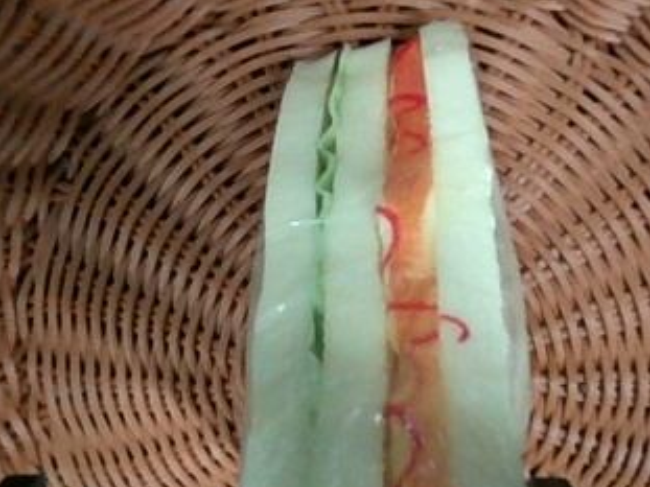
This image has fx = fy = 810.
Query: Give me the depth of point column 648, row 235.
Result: approximately 221 mm
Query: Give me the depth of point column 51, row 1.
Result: approximately 196 mm
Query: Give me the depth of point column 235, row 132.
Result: approximately 229 mm
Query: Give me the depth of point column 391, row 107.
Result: approximately 189 mm
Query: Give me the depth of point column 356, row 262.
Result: approximately 166 mm
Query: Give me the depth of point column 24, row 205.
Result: approximately 237 mm
